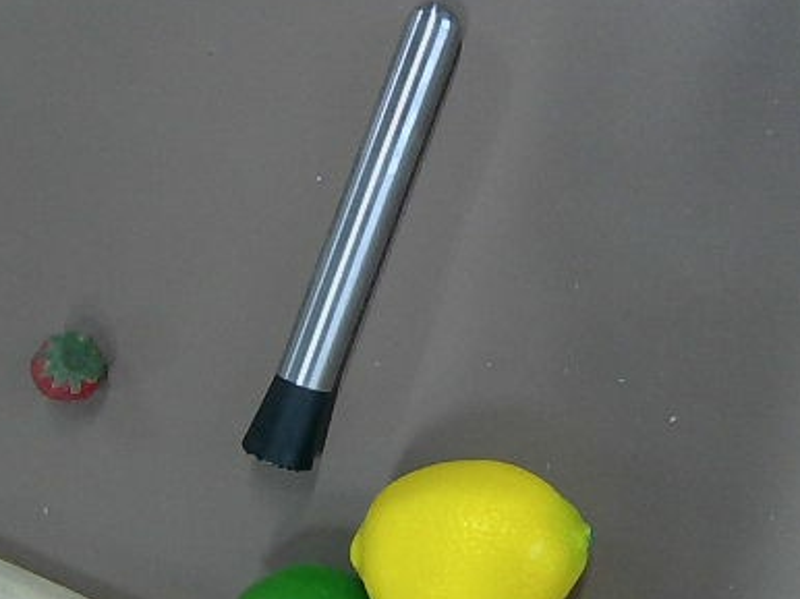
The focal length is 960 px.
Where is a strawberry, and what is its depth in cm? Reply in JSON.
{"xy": [69, 365], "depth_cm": 43.8}
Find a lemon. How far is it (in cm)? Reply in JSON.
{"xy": [469, 550], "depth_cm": 34.2}
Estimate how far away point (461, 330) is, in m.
0.41
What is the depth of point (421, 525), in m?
0.35
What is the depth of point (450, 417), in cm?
40.6
